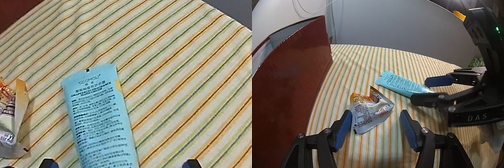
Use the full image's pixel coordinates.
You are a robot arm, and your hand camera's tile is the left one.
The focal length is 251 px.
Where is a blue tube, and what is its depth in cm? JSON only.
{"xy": [105, 154], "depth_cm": 12.7}
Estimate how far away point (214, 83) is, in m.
0.15
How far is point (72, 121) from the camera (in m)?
0.14
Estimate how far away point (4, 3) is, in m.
0.19
